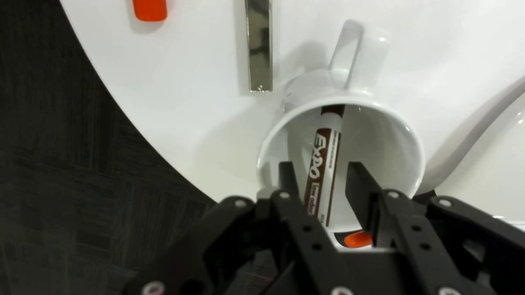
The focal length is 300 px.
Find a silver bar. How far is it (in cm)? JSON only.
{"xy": [257, 71], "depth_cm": 21.6}
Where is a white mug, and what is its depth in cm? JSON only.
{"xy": [380, 138], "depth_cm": 21.5}
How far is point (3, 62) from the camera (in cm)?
103.0
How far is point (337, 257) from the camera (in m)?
0.08
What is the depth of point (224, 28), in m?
0.22
